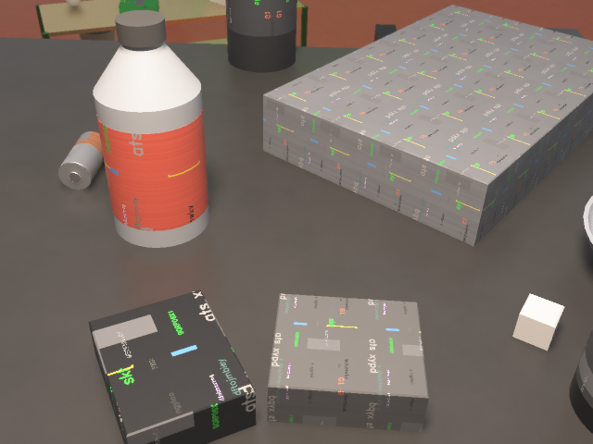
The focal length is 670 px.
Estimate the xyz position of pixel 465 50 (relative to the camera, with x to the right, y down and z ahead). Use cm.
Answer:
(16.3, -16.5, 64.7)

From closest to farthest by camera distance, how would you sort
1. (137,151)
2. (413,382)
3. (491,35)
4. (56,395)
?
(413,382) → (56,395) → (137,151) → (491,35)

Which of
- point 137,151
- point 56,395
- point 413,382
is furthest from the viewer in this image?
point 137,151

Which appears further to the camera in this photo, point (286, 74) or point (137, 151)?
point (286, 74)

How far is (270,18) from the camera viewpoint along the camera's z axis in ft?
2.271

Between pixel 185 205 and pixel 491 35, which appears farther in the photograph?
pixel 491 35

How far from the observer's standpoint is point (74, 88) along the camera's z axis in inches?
26.88

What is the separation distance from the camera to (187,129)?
1.431 ft

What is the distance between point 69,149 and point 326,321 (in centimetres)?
31.9

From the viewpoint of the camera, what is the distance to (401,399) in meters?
0.341

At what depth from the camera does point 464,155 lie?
1.587ft

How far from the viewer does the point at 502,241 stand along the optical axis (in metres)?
0.493

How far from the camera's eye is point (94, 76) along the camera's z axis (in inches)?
27.85

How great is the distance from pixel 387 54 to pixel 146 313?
0.370 metres

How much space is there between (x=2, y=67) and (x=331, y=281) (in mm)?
478

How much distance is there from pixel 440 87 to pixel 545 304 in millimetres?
239

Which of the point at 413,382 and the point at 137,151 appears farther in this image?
the point at 137,151

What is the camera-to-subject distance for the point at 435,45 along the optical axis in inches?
25.78

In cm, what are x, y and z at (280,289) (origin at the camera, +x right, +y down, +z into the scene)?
(-1.1, 4.4, 44.5)

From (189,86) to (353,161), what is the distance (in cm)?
15.2

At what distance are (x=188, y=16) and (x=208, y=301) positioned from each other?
4.167 ft

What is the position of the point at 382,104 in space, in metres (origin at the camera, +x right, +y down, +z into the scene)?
(0.070, -0.095, 0.547)

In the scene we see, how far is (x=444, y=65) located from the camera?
2.023 feet
